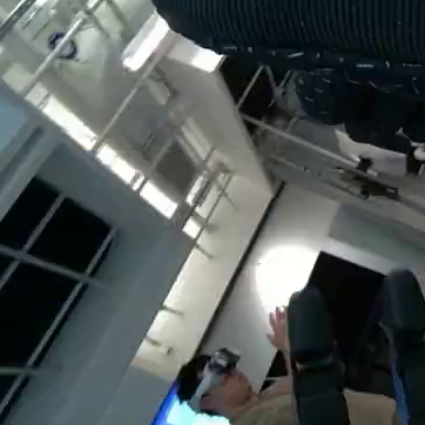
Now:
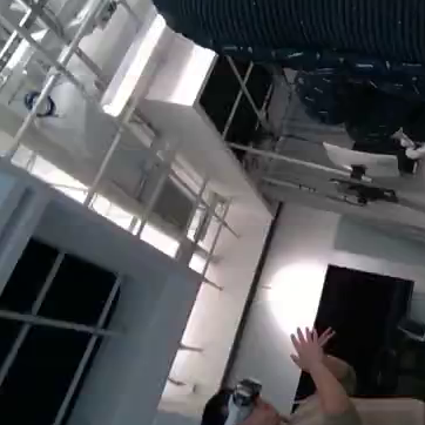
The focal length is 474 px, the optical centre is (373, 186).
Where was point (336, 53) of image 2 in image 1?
on the gripper
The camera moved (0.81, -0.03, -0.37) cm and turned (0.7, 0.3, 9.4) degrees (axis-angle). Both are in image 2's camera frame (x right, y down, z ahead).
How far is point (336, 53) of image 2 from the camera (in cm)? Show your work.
Match in image 1: it moves with the camera, so can't triangulate
Estimated depth ~ 8.8 cm
